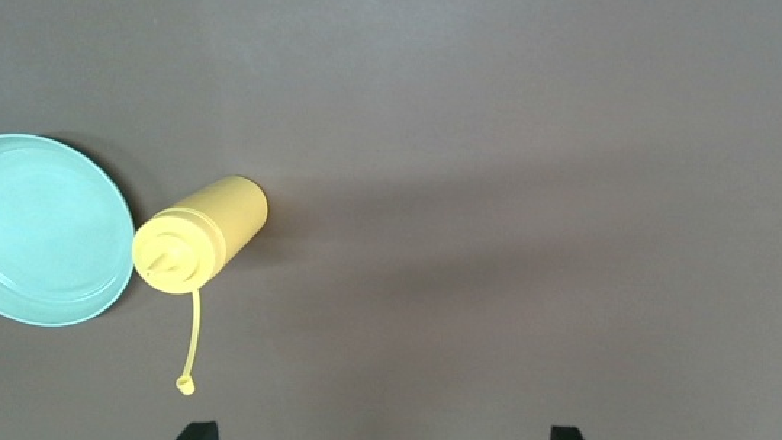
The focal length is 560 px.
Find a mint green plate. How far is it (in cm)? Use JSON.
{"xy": [44, 220], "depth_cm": 56.9}
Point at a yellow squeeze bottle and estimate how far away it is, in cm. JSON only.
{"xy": [186, 244], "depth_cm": 41.0}
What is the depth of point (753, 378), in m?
0.640
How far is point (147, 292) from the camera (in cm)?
60.0
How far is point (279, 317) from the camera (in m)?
0.610
